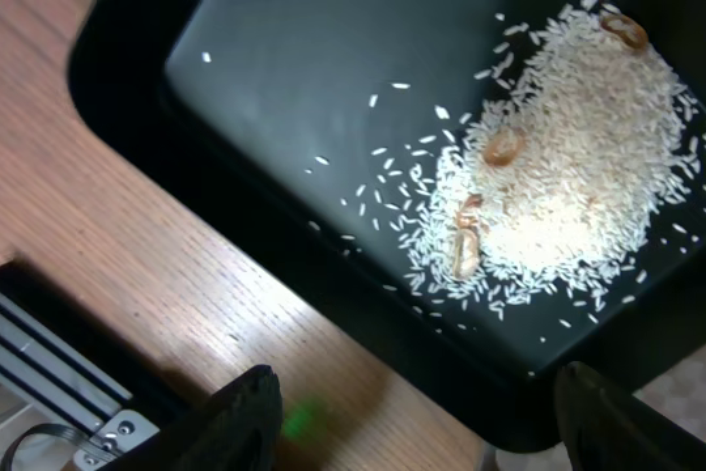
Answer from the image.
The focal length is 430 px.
EE-frame delta to the black tray at pixel (x=298, y=77) ... 5.2 cm to the left, 5.2 cm up and 13.4 cm forward
